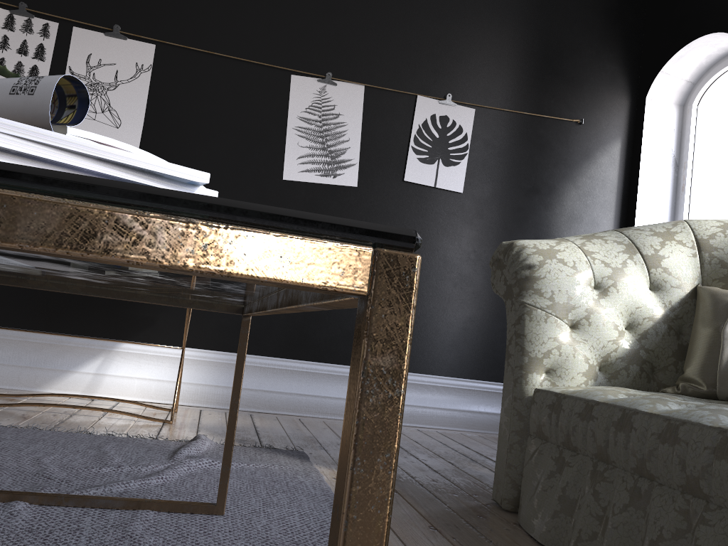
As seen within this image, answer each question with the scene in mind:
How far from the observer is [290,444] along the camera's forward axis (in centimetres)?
279

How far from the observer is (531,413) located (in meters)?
2.02

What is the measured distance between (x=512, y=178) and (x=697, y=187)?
4.09 ft

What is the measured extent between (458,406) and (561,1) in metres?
2.85

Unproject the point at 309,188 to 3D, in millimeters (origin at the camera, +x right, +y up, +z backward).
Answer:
(-335, 596, -3878)

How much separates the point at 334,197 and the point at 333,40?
39.4 inches

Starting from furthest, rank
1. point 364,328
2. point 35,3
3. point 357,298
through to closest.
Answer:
point 35,3 > point 357,298 > point 364,328

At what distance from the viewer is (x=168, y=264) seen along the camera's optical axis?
0.27 metres

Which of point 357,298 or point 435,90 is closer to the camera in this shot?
point 357,298

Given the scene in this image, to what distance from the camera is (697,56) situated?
413 cm

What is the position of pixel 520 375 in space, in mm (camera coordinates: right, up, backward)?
(522, -301, -2109)

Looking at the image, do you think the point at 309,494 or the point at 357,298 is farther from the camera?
the point at 309,494

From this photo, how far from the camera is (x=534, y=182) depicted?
167 inches

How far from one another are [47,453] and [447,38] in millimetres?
3392

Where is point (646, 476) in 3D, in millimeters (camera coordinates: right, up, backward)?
(661, -447, -1475)

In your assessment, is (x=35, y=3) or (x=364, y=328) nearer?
(x=364, y=328)

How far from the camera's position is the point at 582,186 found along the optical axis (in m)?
4.31

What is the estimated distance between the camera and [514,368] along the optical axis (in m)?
2.13

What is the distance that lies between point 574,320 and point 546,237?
2178 mm

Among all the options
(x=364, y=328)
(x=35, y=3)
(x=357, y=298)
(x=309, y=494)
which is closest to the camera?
(x=364, y=328)

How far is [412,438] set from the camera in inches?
135

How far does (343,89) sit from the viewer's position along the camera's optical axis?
3958 mm

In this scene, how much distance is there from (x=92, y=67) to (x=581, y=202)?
320cm
